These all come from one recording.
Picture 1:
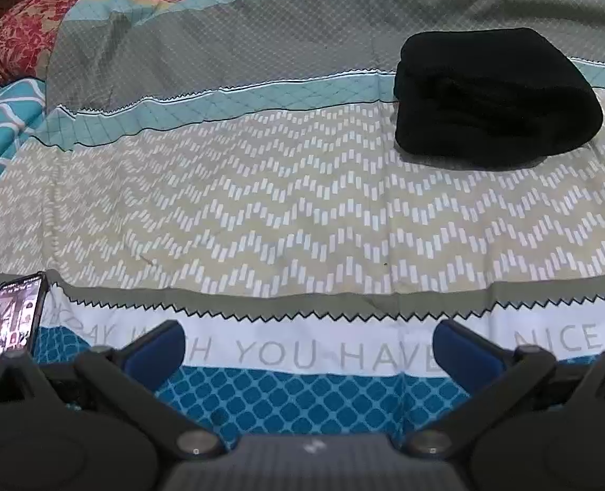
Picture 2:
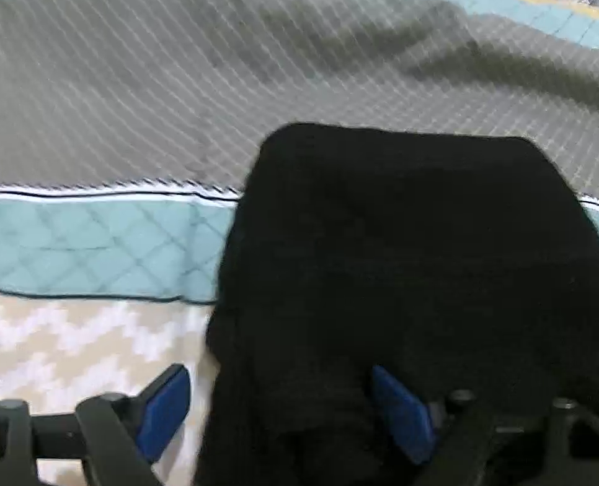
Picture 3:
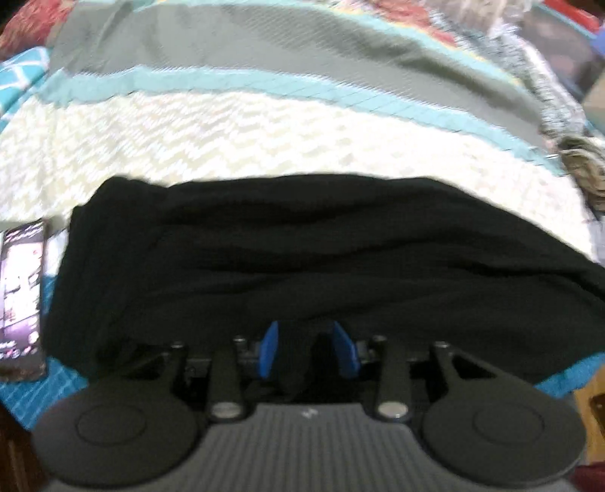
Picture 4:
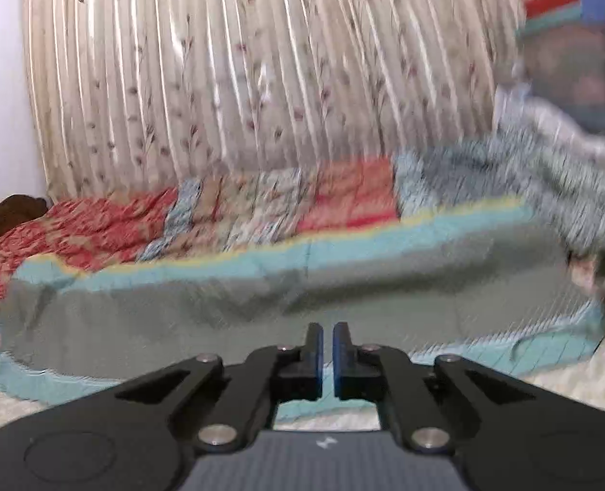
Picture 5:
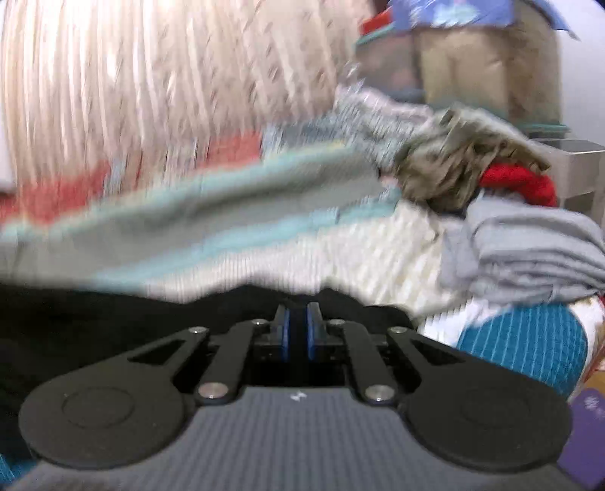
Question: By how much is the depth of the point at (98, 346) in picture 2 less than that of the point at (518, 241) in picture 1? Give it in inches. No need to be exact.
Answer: 2

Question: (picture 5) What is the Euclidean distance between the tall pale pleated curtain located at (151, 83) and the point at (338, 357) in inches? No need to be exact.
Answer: 59

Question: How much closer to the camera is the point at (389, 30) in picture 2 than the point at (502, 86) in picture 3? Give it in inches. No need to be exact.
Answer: 6

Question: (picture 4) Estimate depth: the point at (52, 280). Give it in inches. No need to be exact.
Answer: 32

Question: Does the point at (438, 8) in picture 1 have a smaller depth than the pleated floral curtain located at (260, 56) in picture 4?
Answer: Yep

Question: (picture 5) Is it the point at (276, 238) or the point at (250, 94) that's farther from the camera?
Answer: point at (250, 94)

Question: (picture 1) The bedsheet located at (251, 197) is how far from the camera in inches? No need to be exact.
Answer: 14

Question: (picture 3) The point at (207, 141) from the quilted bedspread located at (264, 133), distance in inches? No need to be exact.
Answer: 3

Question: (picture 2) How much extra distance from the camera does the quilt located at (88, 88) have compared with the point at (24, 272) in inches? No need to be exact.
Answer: 5

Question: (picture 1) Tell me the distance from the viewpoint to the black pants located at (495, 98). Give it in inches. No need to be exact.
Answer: 12

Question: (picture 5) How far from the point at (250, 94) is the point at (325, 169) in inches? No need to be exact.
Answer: 34

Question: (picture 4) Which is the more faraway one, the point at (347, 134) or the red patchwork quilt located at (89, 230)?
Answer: point at (347, 134)

